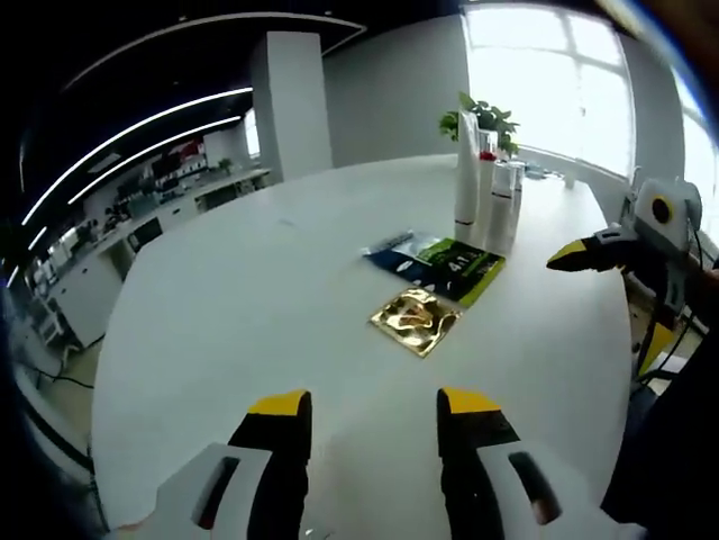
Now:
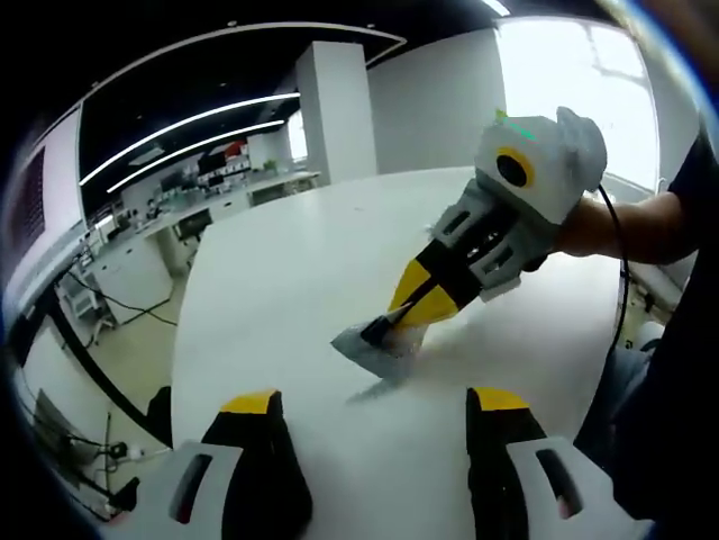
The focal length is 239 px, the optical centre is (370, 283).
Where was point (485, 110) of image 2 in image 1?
[450, 97]
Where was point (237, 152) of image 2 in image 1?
[194, 151]
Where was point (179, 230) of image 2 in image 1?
[136, 239]
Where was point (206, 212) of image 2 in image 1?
[156, 221]
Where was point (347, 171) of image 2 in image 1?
[301, 166]
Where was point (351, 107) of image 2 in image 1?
[306, 99]
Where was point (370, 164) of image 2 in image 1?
[325, 158]
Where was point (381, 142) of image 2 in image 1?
[338, 134]
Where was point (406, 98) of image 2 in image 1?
[365, 87]
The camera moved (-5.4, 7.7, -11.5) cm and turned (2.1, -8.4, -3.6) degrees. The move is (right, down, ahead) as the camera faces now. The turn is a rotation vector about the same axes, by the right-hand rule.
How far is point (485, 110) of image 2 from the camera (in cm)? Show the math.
Match in image 1: (450, 97)
Lens distortion: too large to triangulate
Estimated depth: about 185.8 cm
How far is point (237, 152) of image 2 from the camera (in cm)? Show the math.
Match in image 1: (194, 151)
Lens distortion: too large to triangulate
Estimated depth: about 394.8 cm
